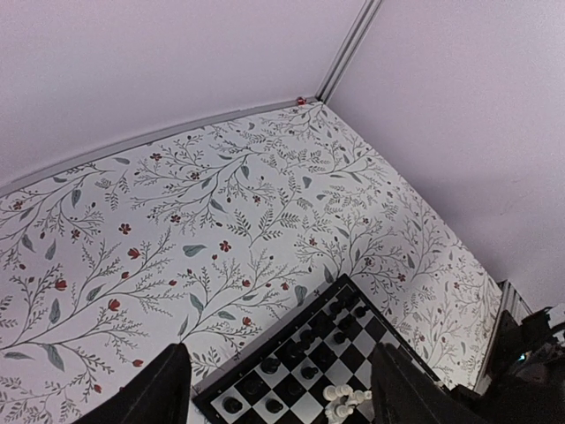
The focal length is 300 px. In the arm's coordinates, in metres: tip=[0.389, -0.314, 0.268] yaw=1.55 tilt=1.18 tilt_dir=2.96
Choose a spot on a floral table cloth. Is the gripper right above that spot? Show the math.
Floral table cloth: at (187, 238)
Spot straight below the gripper: (195, 397)
Offset right in the picture ≈ -0.036 m
Offset up in the picture ≈ 0.205 m
Picture right, in the arm's axes = (cos(yaw), sin(yaw)) = (cos(1.55), sin(1.55)) = (0.021, 1.000)
Picture up, in the arm's axes = (-sin(yaw), cos(yaw)) = (-1.000, 0.021)
Move = offset right × picture right + offset up × picture up = -0.036 × (0.021, 1.000) + 0.205 × (-1.000, 0.021) = (-0.206, -0.032) m
New position = tip + move = (0.389, -0.314) + (-0.206, -0.032) = (0.183, -0.346) m
Distance to move = √((-0.206)² + (-0.032)²) = 0.208 m
Lined up (within 0.02 m)? 0.208 ≥ 0.02, so no
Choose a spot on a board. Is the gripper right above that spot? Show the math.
Board: at (342, 361)
Spot straight below the gripper: (195, 397)
Offset right in the picture ≈ 0.179 m
Offset up in the picture ≈ 0.054 m
Picture right, in the arm's axes = (cos(yaw), sin(yaw)) = (cos(1.55), sin(1.55)) = (0.021, 1.000)
Picture up, in the arm's axes = (-sin(yaw), cos(yaw)) = (-1.000, 0.021)
Move = offset right × picture right + offset up × picture up = 0.179 × (0.021, 1.000) + 0.054 × (-1.000, 0.021) = (-0.050, 0.180) m
New position = tip + move = (0.389, -0.314) + (-0.050, 0.180) = (0.339, -0.134) m
Distance to move = √((-0.050)² + 0.180²) = 0.187 m
Lined up (within 0.02 m)? 0.187 ≥ 0.02, so no
